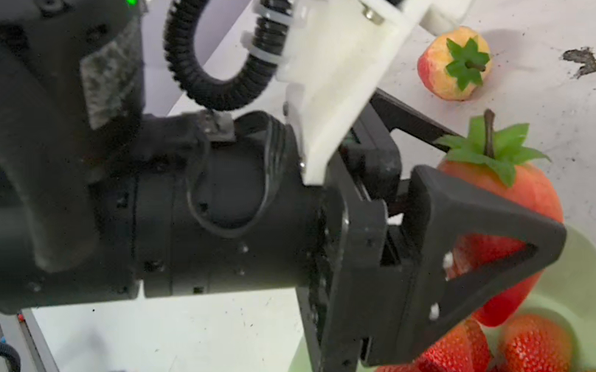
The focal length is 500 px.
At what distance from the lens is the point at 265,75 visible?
16.1 cm

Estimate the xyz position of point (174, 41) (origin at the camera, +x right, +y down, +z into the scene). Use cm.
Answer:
(-3.9, -4.5, 16.6)

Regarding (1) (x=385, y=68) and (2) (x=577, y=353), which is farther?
(2) (x=577, y=353)

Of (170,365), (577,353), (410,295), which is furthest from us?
(170,365)

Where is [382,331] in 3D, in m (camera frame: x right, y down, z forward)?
(0.028, 0.043, 0.165)

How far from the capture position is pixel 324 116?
0.158 metres

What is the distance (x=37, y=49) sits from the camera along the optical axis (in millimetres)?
100

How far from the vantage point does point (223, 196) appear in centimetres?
16.3

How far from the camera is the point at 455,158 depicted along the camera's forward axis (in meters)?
0.206

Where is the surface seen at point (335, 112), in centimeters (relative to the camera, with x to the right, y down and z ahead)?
(1.3, -2.2, 15.6)

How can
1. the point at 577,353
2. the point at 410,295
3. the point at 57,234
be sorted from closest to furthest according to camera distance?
the point at 57,234 → the point at 410,295 → the point at 577,353

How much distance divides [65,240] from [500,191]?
14.8 cm

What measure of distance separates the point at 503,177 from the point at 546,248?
3.0 centimetres

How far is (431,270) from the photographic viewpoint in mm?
156

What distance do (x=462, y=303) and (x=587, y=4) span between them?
30.1 cm

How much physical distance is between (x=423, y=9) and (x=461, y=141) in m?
0.085

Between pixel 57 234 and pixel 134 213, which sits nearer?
pixel 57 234

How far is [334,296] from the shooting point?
15.4 cm

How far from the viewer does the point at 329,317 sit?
158 mm

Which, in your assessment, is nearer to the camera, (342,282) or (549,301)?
(342,282)

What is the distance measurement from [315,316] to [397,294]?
0.032 metres

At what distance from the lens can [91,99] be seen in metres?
0.119
